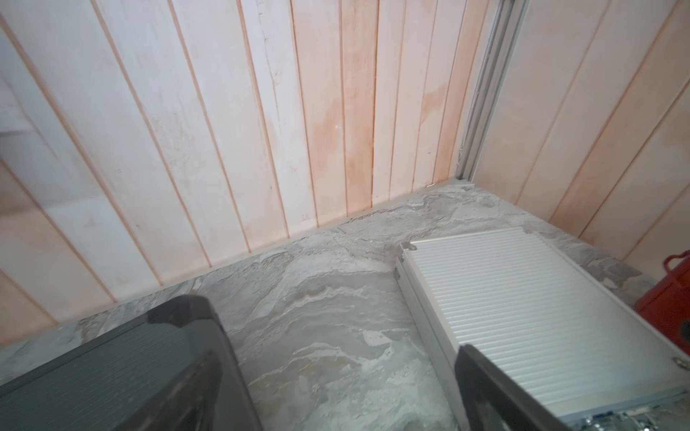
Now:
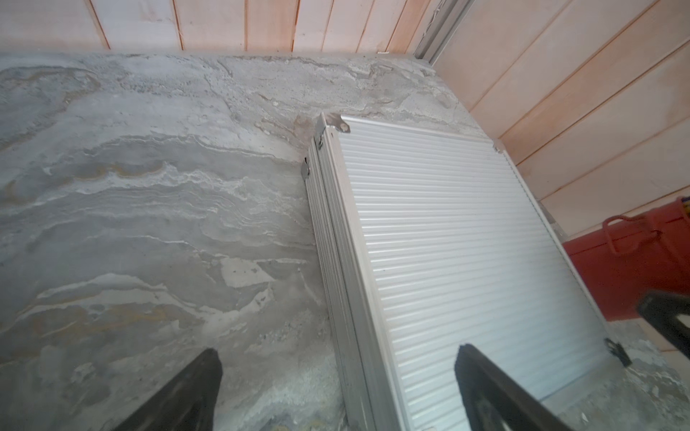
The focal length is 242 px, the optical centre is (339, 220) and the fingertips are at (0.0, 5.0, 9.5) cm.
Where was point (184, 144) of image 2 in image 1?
[332, 275]
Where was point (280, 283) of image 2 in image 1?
[396, 343]
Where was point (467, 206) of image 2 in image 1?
[513, 278]
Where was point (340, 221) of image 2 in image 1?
[426, 303]
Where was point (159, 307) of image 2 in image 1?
[339, 358]
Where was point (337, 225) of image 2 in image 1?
[425, 306]
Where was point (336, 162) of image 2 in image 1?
[414, 269]
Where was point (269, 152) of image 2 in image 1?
[373, 269]
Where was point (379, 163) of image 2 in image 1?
[438, 262]
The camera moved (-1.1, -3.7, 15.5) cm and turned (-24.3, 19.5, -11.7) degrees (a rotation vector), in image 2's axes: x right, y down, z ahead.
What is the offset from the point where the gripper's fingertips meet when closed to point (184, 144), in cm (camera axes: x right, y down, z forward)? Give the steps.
Same point in image 1: (332, 275)
Lens distortion: small
Corrected for the turn = (332, 275) rotated by (24.3, -19.5, 11.7) degrees = (244, 159)
Parallax in x = 244 - 184 = 60 px
Pixels from centre = 244 - 339 = -95 px
Depth = (focal length × move right - pixels from centre × move ahead) / parallax = (242 × (-1.1) - (-95) × 15.5) / 60 = (-266.2 - (-1472.5)) / 60 = 1206.3 / 60 = 20.1 cm
Right of the camera ≈ -12.9 cm
Down from the camera ≈ -5.9 cm
From the fingertips = (right, down, depth) - fingertips = (-12.9, -5.9, 20.1) - (0.0, 5.0, 9.5) = (-12.9, -10.9, 10.6) cm
Would the fingertips close on that exact spot? no
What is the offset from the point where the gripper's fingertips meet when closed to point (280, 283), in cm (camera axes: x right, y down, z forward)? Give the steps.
Same point in image 1: (396, 343)
Lens distortion: small, but non-square pixels can throw off triangulation
Depth ≈ 17.4 cm
Right of the camera ≈ -4.2 cm
Down from the camera ≈ 4.2 cm
From the fingertips = (right, down, depth) - fingertips = (-4.2, 4.2, 17.4) - (0.0, 5.0, 9.5) = (-4.2, -0.8, 7.9) cm
Would the fingertips close on that exact spot? no
